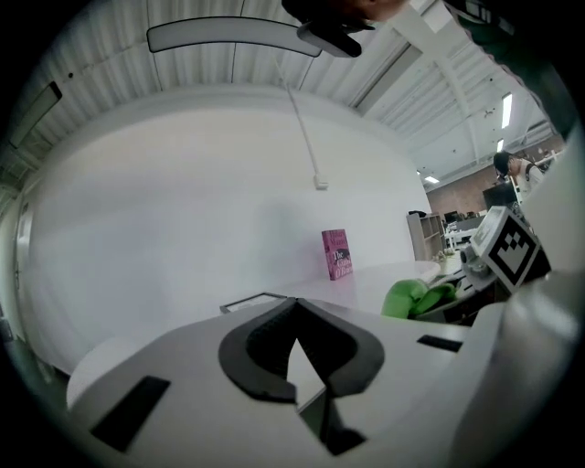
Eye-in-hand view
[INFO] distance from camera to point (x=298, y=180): 82.1cm.
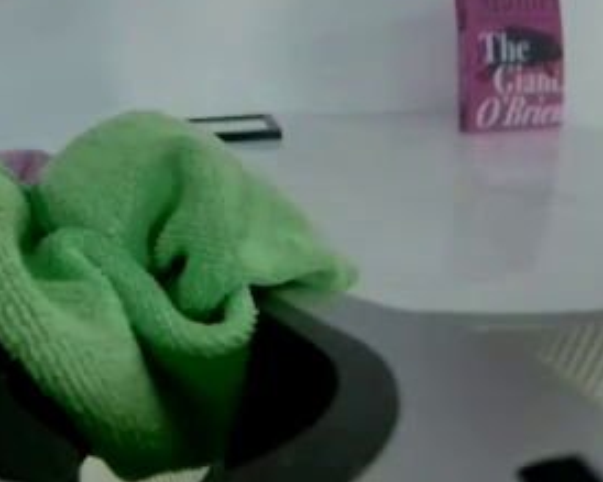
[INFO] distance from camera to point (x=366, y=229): 22.0cm.
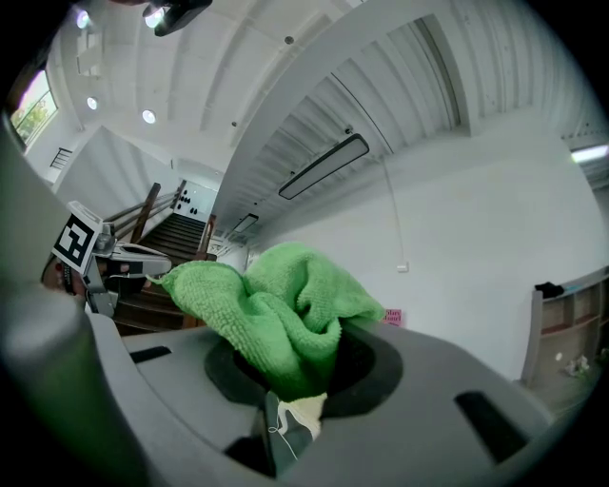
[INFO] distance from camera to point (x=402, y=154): 126.0cm.
